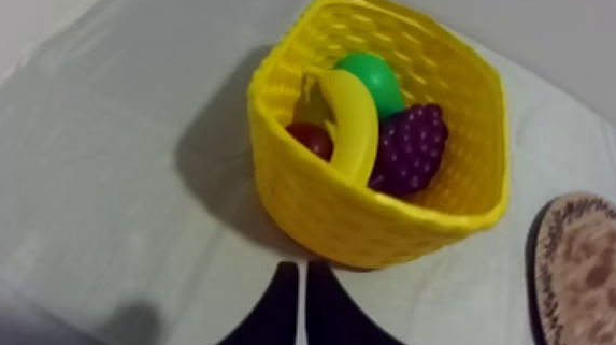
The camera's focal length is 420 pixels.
### please estimate depth for the banana
(Unit: inches) Just the number.
12

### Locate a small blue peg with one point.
can't see any small blue peg

### Work out how far the surface at x=61, y=322 is from the surface at x=571, y=310. (Unit: inches) Just the number.
16

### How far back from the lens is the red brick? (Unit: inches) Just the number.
not found

